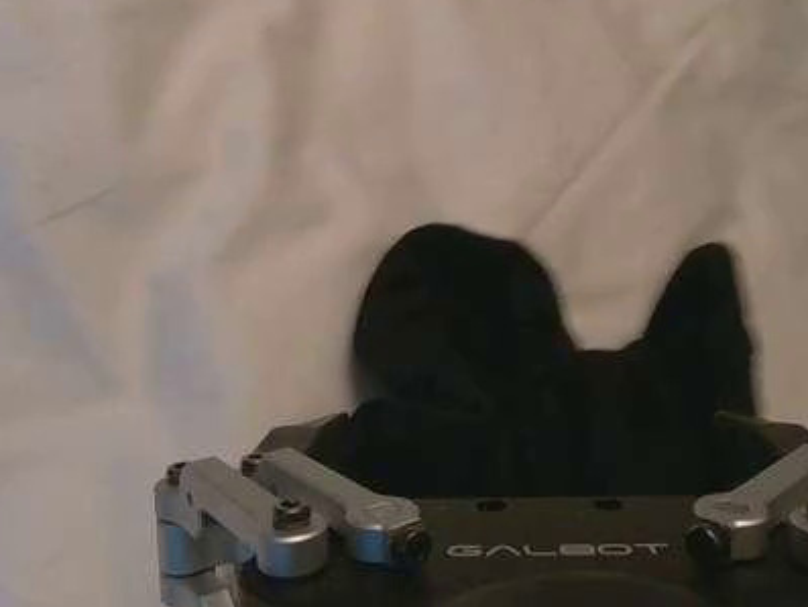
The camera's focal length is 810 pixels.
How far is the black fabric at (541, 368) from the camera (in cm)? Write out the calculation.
Actual span ≈ 15.2 cm
Edges: (356, 355), (751, 384)
Apparent span = √((751 − 356)² + (384 − 355)²) = 396 px
Distance from the camera = focal length × actual span / apparent span = 810 × 15.2 / 396 = 31.1 cm
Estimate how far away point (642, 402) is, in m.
0.308
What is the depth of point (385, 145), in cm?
39.7
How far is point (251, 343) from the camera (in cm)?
30.1
